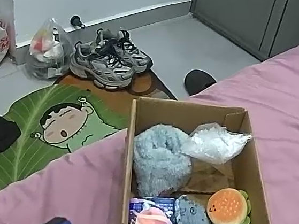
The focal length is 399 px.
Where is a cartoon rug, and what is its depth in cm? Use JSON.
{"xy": [49, 133], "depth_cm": 112.4}
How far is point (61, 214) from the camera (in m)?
0.441
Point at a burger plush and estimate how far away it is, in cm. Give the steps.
Pixel: (229, 208)
Endpoints: (206, 209), (249, 211)
Span in pixels = √((249 − 206)² + (211 − 209)²) = 43 px
Actual span ≈ 5.2 cm
Depth = focal length × actual span / span in pixels = 399 × 5.2 / 43 = 48.3 cm
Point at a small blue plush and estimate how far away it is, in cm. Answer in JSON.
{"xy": [191, 214], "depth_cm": 44.5}
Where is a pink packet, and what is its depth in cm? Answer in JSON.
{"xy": [148, 216], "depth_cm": 42.3}
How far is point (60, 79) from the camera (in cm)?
131.1
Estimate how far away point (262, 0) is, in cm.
157.5
